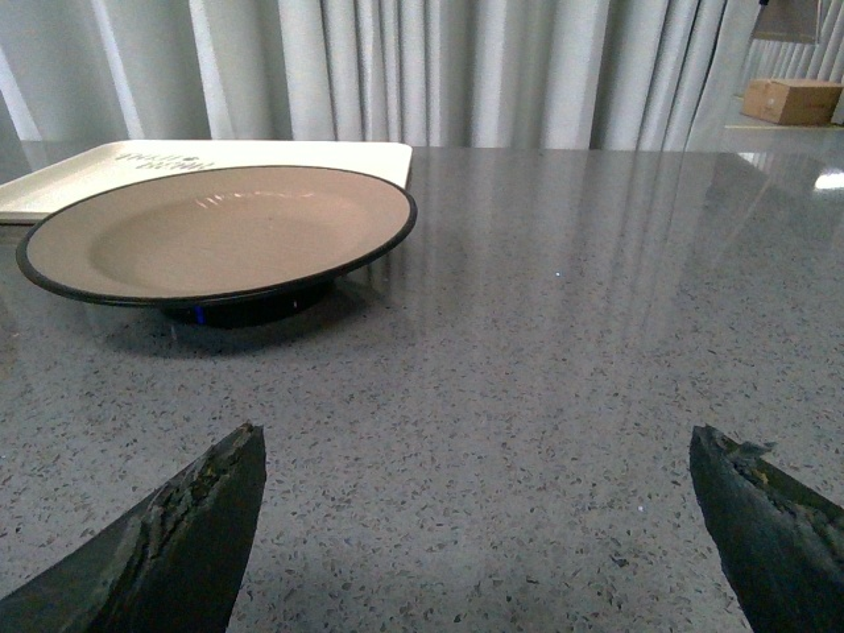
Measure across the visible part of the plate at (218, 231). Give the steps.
True size ~ 20.8 cm
Edge pixels: (17, 254), (401, 241)
Size in the image = sqrt((401 - 17)**2 + (254 - 241)**2) = 384 px
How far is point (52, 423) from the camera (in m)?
0.237
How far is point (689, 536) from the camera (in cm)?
18.5
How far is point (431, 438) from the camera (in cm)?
22.9
